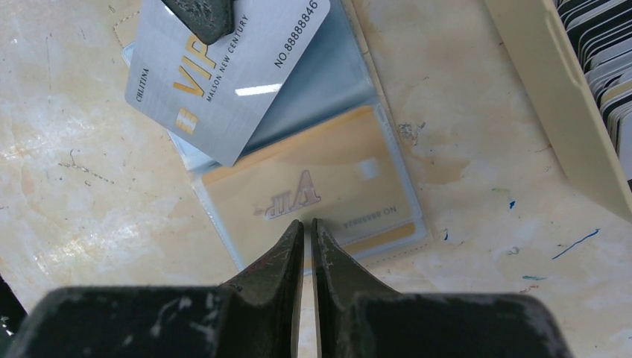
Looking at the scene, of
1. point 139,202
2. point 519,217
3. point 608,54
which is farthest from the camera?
point 139,202

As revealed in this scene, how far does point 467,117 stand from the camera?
14.4 cm

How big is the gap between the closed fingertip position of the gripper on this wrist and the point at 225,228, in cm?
4.1

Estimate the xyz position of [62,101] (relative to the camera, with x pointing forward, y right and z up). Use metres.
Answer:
(0.163, -0.130, 0.041)

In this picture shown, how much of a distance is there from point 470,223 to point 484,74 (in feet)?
0.23

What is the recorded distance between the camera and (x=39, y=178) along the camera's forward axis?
0.587ft

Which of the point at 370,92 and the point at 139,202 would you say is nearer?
the point at 370,92

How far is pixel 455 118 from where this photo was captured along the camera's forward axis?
14.5cm

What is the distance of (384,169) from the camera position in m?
0.14

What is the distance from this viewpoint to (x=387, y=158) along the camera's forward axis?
0.452 feet

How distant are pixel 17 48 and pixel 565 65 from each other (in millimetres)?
234

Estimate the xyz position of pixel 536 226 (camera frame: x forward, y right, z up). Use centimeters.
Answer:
(15.7, 10.8, -2.2)

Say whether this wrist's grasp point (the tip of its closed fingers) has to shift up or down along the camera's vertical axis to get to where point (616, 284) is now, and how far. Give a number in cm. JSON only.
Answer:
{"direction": "down", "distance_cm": 3.2}

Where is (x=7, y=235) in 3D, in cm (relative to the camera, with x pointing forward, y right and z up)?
(19.4, -18.8, -3.3)

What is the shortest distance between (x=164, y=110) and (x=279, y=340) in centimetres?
11.5

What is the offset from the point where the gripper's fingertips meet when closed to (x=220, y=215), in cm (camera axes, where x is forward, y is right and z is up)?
(0.6, -4.2, 0.4)

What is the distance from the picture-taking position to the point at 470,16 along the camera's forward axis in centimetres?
13.1

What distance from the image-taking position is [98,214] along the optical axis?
0.599 ft

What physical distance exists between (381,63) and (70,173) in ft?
0.57

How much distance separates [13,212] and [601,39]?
0.29 metres

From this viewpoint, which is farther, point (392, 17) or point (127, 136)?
point (127, 136)

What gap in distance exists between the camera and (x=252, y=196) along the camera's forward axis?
0.15m

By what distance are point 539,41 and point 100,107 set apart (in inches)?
7.59

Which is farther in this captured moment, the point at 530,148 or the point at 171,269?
the point at 171,269

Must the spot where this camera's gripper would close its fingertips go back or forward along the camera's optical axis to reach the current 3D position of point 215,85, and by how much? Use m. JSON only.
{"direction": "back", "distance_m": 0.028}

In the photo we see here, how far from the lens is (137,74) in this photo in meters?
0.13

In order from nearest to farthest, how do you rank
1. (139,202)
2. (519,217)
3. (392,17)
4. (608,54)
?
(608,54), (392,17), (519,217), (139,202)
